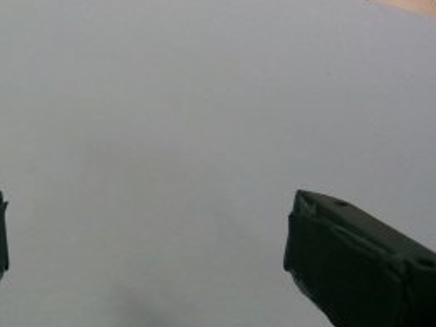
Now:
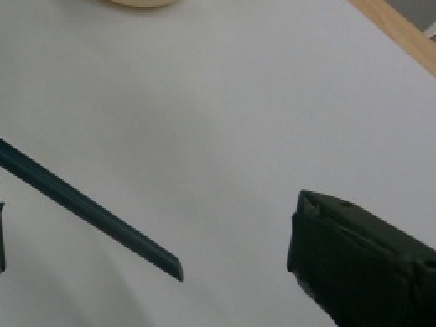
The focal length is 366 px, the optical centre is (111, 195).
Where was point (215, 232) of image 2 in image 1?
[15, 74]
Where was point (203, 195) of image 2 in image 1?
[2, 57]
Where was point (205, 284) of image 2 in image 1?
[11, 104]
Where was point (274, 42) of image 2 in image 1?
out of view
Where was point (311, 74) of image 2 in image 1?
out of view
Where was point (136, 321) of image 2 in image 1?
out of view
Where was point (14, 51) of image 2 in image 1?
out of view
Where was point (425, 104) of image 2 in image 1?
out of view
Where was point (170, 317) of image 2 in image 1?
out of view
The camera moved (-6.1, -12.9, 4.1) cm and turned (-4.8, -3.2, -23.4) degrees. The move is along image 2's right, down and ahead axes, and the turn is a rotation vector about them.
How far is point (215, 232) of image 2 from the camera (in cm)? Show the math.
Same point in image 1: (15, 74)
Lens distortion: small
Without the rotation = (15, 74) rotated by (4.8, 3.2, 23.4) degrees = (96, 16)
Parallax in y = 16 − 232 = -216 px
Pixels from centre = 16 − 195 = -179 px
Depth = (focal length × move down − pixels from centre × move ahead) / parallax = (366 × (-12.9) − (-179) × 4.1) / (-216) = (-4721.4 − (-733.9)) / (-216) = -3987.5 / (-216) = 18.5 cm
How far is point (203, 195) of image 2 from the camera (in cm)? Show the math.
Same point in image 1: (2, 57)
Lens distortion: small
Without the rotation = (2, 57) rotated by (4.8, 3.2, 23.4) degrees = (91, -6)
Parallax in y = -6 − 195 = -201 px
Pixels from centre = -6 − 195 = -201 px
Depth = (focal length × move down − pixels from centre × move ahead) / parallax = (366 × (-12.9) − (-201) × 4.1) / (-201) = (-4721.4 − (-824.1)) / (-201) = -3897.3 / (-201) = 19.4 cm
